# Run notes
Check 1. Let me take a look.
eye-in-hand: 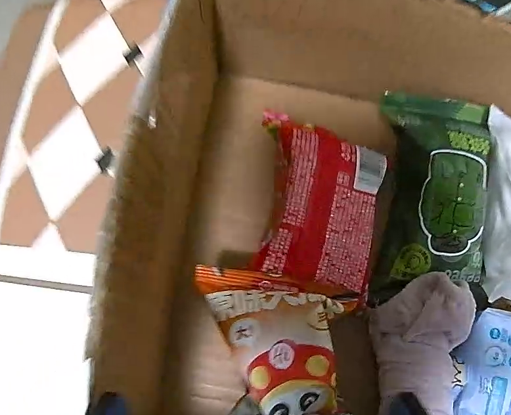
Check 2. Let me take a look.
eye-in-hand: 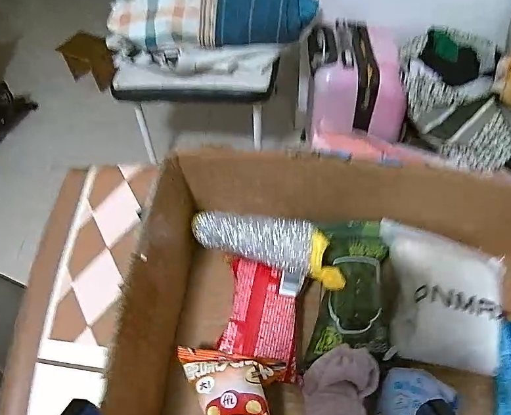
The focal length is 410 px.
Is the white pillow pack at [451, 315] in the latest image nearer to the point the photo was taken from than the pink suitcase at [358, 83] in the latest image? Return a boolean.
True

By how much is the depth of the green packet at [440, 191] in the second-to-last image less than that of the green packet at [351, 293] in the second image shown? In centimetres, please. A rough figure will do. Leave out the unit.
9

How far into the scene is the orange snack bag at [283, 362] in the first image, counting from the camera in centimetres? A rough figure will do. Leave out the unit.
16

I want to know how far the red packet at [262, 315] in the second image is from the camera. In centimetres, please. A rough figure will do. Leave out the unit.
29

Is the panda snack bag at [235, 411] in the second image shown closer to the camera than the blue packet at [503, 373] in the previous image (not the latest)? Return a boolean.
False

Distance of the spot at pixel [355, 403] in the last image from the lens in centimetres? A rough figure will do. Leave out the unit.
25

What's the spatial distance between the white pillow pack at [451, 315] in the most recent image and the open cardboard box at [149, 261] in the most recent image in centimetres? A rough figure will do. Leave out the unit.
21

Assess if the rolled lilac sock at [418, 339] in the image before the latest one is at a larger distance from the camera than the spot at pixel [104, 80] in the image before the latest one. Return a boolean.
False

